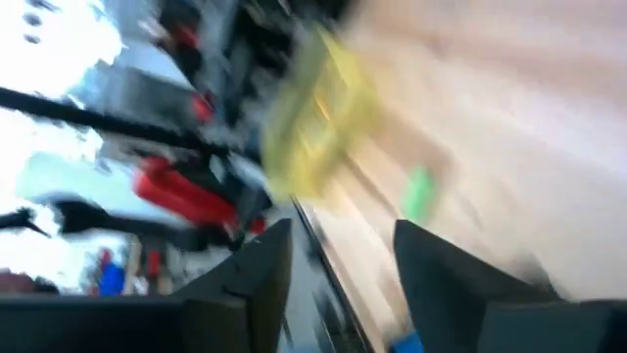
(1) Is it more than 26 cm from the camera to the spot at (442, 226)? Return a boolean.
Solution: true
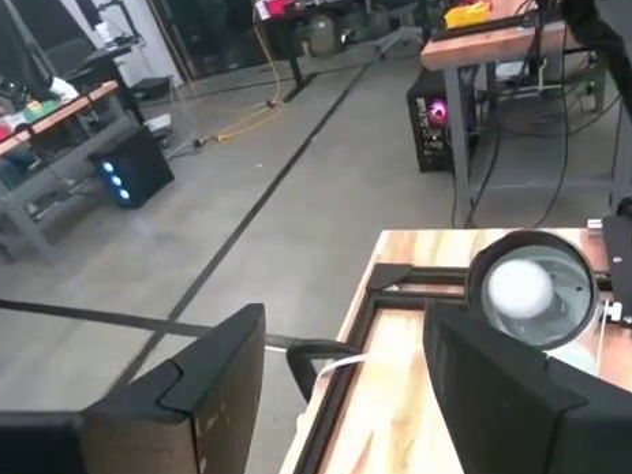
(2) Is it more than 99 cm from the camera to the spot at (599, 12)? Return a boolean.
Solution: false
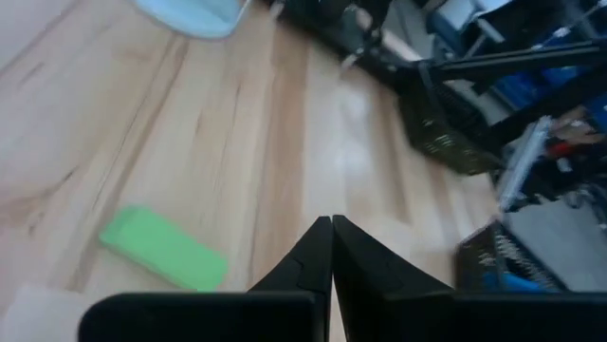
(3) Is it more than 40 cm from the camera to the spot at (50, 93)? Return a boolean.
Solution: false
